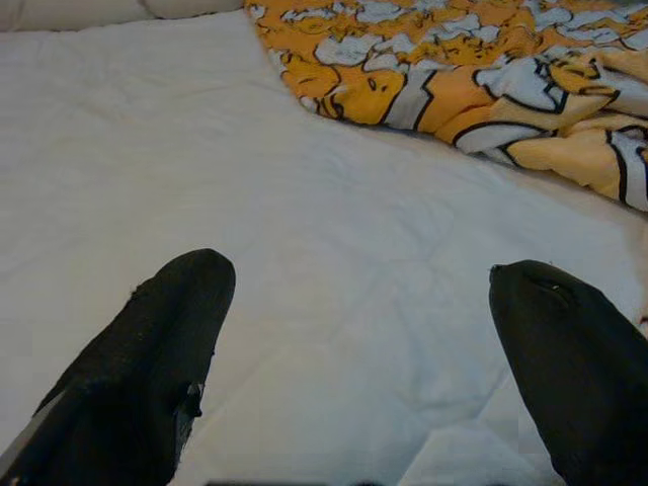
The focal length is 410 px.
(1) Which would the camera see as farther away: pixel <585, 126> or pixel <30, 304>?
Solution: Pixel <585, 126>
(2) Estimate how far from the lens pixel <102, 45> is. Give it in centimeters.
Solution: Around 87.6cm
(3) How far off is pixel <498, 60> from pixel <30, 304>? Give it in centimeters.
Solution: Around 67.3cm
